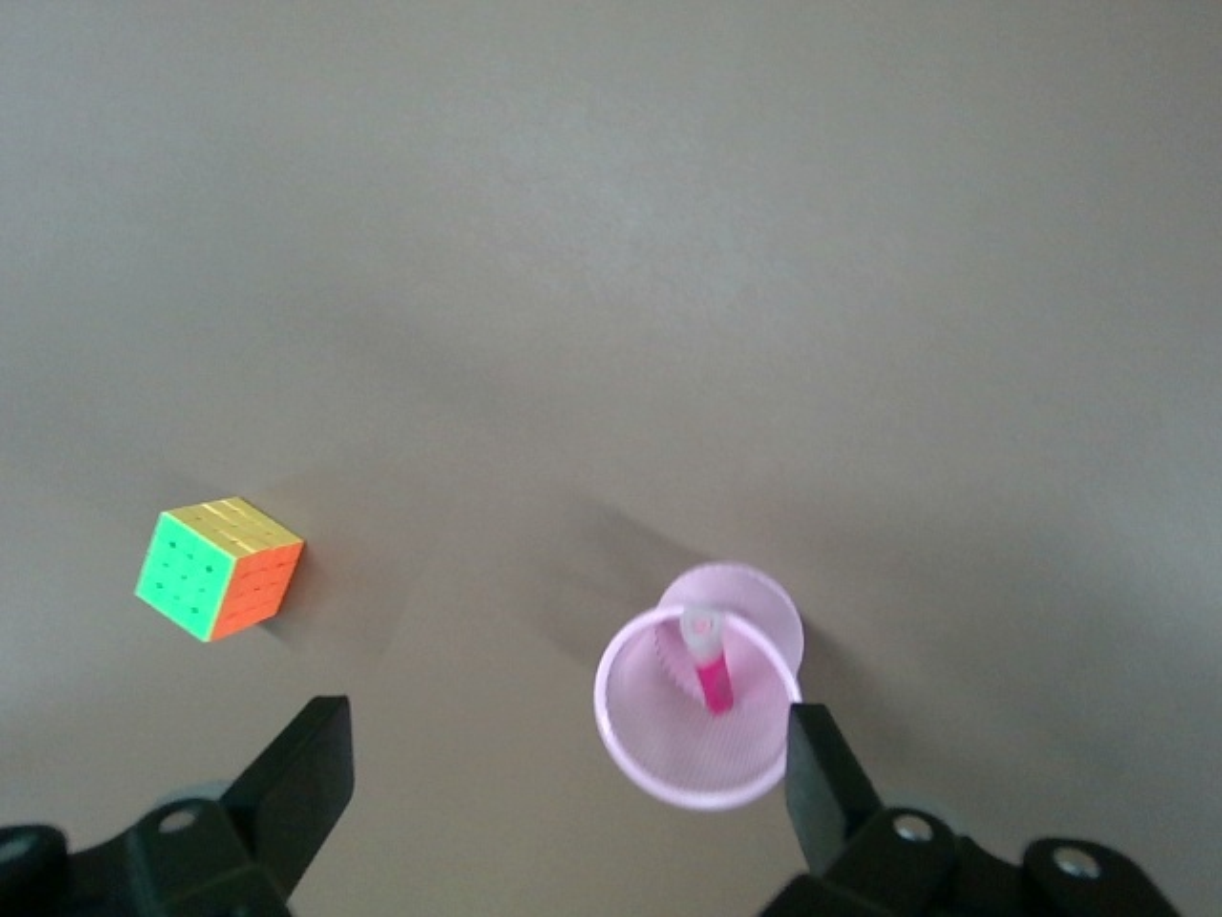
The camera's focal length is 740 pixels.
As a diptych made by cutting this image in two, which panel shows the colour cube at <220, 566>, left or right? Left.
Seen through the back of a slide of this image, which side holds the colour cube at <220, 566>, left or right? Right.
